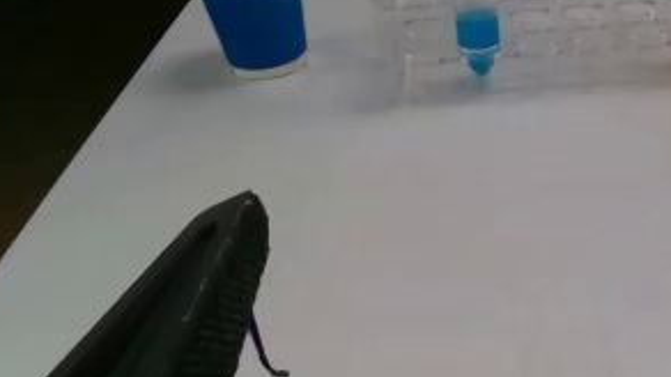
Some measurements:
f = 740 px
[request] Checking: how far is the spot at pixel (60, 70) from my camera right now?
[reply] 103.9 in.
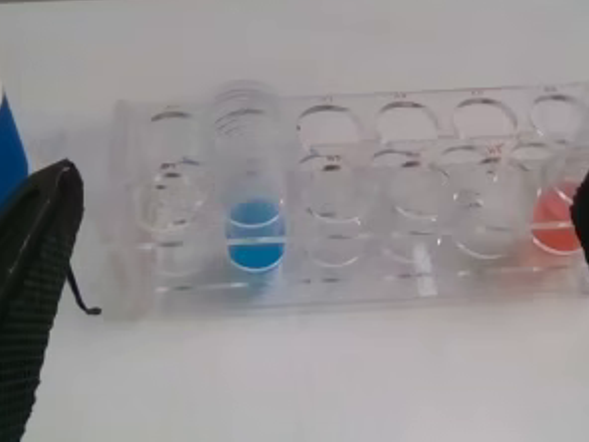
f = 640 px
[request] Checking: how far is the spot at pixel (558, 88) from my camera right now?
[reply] 12.2 in.
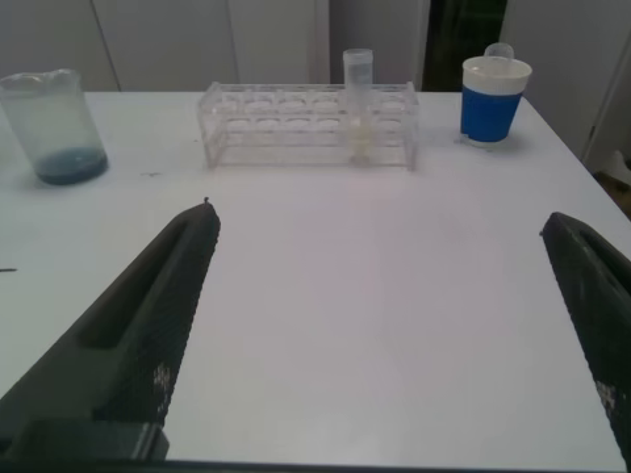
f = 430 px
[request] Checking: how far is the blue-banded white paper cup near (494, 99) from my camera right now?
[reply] 18.7 in.
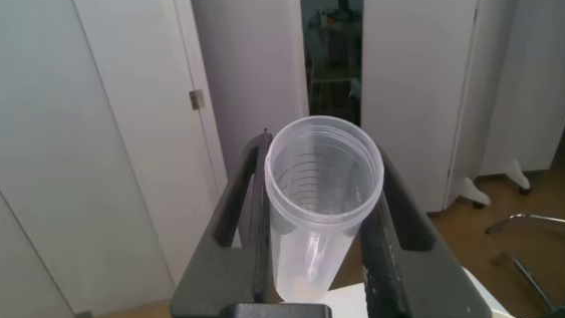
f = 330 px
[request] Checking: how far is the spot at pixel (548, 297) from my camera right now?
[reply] 42.3 in.
